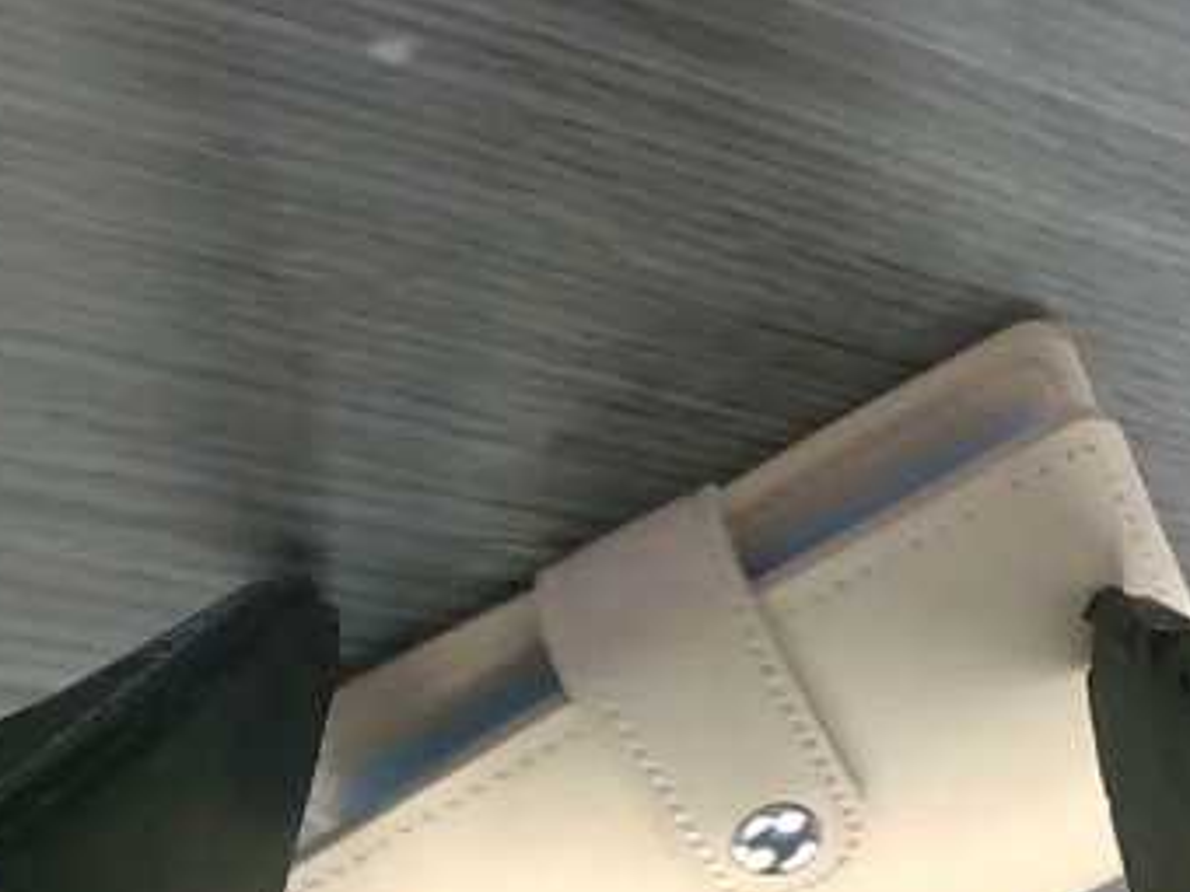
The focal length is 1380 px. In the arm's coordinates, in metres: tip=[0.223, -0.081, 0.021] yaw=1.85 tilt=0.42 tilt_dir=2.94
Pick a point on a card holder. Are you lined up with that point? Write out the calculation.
Card holder: pixel (757, 764)
Spot straight below the gripper: (704, 616)
Error right in the picture ≈ 0.004 m
Error up in the picture ≈ -0.014 m
Picture right, in the arm's axes = (cos(yaw), sin(yaw)) = (cos(1.85), sin(1.85)) = (-0.276, 0.961)
Picture up, in the arm's axes = (-sin(yaw), cos(yaw)) = (-0.961, -0.276)
Move = error right × picture right + error up × picture up = 0.004 × (-0.276, 0.961) + (-0.014) × (-0.961, -0.276) = (0.012, 0.008) m
New position = tip + move = (0.223, -0.081) + (0.012, 0.008) = (0.235, -0.073) m
Distance to move = √(0.012² + 0.008²) = 0.014 m
Lined up (within 0.02 m)? 0.014 < 0.02, so yes
